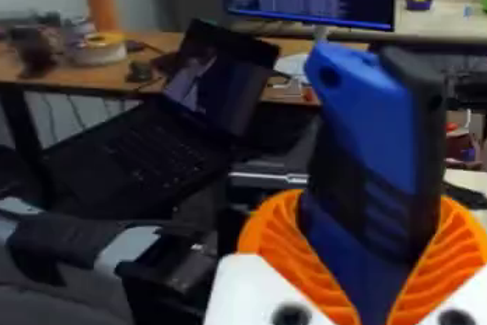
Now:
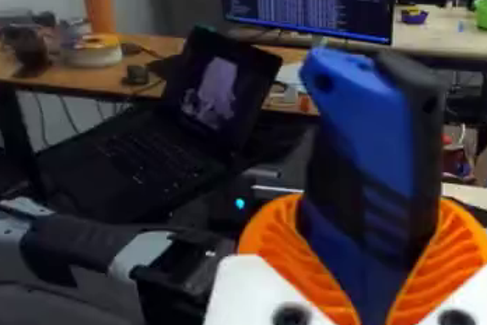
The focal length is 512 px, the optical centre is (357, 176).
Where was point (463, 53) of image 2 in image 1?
[469, 38]
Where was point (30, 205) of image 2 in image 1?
[18, 204]
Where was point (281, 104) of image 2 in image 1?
[285, 95]
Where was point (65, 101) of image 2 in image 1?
[72, 100]
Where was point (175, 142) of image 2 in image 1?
[176, 136]
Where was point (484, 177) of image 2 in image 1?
out of view
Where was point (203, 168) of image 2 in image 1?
[204, 162]
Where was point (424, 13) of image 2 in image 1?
out of view
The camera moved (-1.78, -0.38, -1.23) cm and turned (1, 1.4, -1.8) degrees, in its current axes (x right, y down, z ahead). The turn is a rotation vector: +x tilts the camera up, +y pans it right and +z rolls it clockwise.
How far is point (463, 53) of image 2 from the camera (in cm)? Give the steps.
Match in image 1: (469, 38)
Lens distortion: small
Without the rotation = (469, 38) rotated by (-1, -1.4, 1.8) degrees = (460, 52)
Disparity in x = 460 - 463 = -3 px, too small to triangulate
Depth by eye ≈ 221.8 cm
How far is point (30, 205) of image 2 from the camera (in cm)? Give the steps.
Match in image 1: (18, 204)
Lens distortion: small
Without the rotation = (18, 204) rotated by (-1, -1.4, 1.8) degrees = (-1, 202)
Disparity in x = -1 - 30 = -31 px
Pixels from centre = -1 - 357 = -358 px
Depth = (focal length · move right - pixels from centre · move ahead) / disparity = (512 · (-1.78) - (-358) · (-1.23)) / (-31) = (-911.36 - 440.34) / (-31) = -1351.7 / (-31) = 43.6 cm
